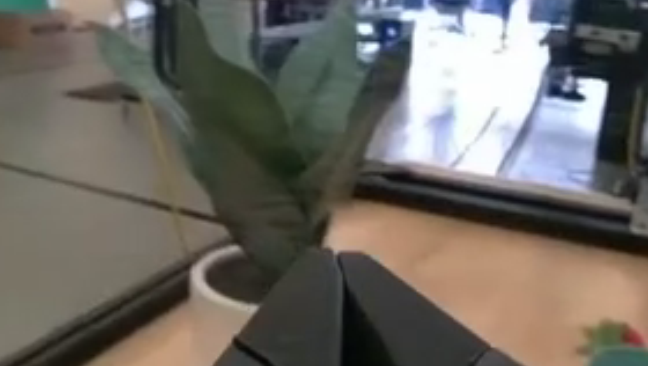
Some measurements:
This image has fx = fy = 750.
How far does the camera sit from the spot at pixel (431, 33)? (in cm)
434.1 cm
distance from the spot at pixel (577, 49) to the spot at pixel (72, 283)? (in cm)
208.1 cm
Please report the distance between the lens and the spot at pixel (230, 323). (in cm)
40.1 cm
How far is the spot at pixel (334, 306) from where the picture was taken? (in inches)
3.4 in
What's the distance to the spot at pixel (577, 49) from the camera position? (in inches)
22.7 in
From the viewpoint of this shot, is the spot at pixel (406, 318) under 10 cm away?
yes
